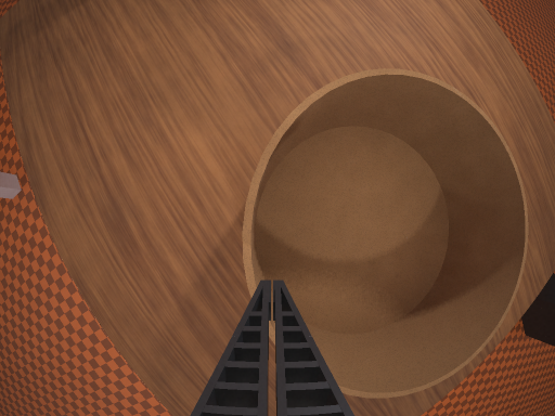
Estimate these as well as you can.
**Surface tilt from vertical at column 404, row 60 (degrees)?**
90 deg

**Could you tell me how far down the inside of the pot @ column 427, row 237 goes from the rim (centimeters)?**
10.9 cm

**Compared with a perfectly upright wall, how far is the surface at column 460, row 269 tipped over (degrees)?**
2 deg

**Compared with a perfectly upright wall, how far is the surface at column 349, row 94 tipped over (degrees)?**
1 deg

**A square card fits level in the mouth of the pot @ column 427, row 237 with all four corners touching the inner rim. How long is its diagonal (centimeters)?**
22.1 cm

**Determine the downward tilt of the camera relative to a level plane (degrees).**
85 deg

